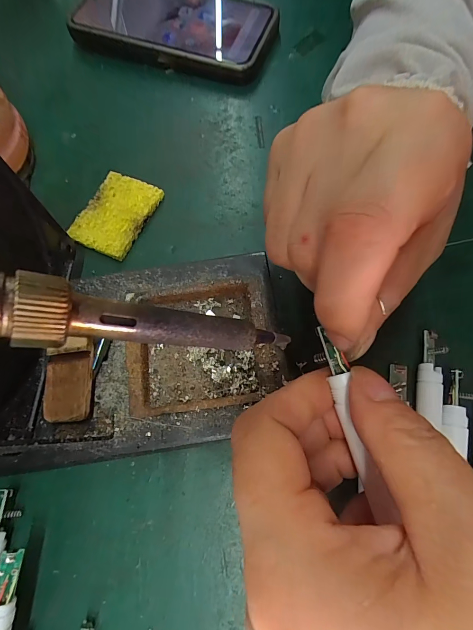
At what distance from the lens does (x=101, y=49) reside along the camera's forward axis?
26.6cm

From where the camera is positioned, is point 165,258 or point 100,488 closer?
point 100,488

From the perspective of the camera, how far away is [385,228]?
0.275ft

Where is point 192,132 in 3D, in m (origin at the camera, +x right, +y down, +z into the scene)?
(-0.032, -0.130, 0.240)

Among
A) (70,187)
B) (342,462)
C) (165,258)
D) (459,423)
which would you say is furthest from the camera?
(70,187)

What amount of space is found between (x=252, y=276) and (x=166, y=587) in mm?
159

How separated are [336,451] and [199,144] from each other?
0.720 ft

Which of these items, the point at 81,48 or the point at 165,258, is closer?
the point at 165,258

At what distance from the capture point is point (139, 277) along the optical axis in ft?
0.611

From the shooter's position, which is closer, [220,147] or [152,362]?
[152,362]

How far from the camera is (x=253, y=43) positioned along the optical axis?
251 mm

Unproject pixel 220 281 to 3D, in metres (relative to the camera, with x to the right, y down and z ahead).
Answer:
(-0.009, -0.018, 0.183)

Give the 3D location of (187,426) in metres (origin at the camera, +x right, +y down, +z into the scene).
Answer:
(-0.024, 0.056, 0.155)

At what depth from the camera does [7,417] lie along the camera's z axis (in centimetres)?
14.4

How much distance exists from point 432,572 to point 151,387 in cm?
13.9

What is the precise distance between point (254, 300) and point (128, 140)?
0.160m

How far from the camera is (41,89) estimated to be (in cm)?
26.5

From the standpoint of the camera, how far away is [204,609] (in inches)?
5.39

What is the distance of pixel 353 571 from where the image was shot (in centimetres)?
6.2

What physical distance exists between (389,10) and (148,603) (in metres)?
0.315

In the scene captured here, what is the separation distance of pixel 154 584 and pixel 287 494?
4.62 inches

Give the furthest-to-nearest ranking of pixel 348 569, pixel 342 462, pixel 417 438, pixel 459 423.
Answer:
1. pixel 459 423
2. pixel 342 462
3. pixel 417 438
4. pixel 348 569

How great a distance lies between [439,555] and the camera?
0.064m
